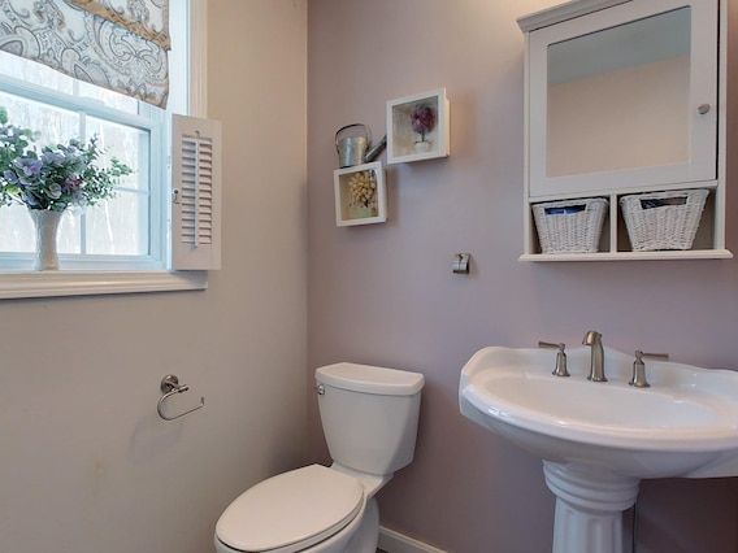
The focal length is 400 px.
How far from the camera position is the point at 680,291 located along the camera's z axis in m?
1.09

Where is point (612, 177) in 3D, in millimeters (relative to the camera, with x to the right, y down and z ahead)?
(688, -280, 1090)

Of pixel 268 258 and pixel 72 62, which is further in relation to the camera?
pixel 268 258

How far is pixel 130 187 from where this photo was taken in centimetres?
134

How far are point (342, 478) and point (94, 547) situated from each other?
27.9 inches

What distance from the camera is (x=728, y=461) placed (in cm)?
77

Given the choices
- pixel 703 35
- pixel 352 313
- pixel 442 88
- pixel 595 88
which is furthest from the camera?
pixel 352 313

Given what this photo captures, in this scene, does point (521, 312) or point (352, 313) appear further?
point (352, 313)

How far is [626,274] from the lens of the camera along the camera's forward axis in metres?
1.16

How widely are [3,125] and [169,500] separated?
1174 mm

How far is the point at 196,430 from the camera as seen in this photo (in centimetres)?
141

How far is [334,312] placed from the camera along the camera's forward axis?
1.78 meters

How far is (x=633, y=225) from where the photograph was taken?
1070 millimetres

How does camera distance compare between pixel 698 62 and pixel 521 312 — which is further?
pixel 521 312

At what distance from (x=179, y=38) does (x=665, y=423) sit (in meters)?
1.87

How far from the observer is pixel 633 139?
1103mm

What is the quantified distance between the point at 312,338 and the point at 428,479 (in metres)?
0.77

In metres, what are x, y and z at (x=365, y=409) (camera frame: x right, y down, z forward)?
(-0.01, 0.48, 1.43)

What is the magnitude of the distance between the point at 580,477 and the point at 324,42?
190 cm

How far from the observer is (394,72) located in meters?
1.59

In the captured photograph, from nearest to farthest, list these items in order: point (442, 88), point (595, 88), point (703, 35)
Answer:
point (703, 35) < point (595, 88) < point (442, 88)

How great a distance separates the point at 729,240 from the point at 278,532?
144 centimetres

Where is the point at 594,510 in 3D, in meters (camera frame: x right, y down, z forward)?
(0.57, 0.59, 0.97)
